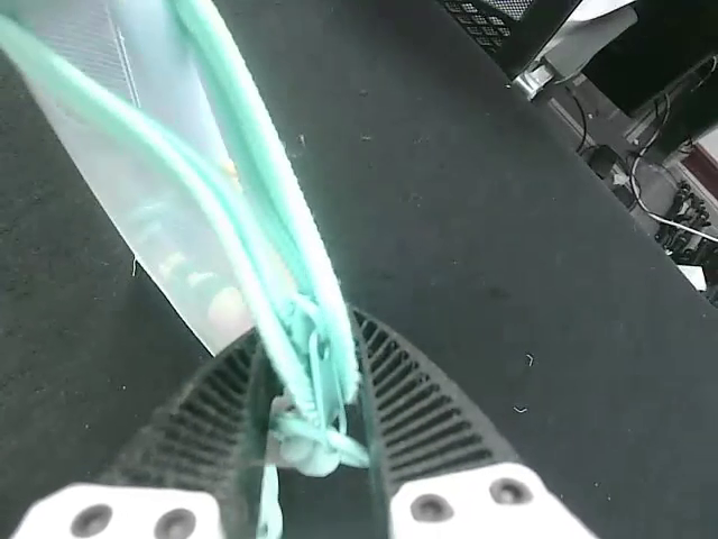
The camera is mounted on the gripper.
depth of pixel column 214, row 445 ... 0.089 m.
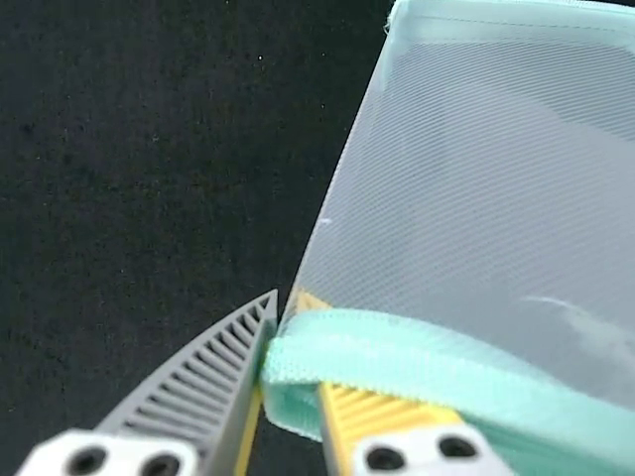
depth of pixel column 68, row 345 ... 0.248 m.
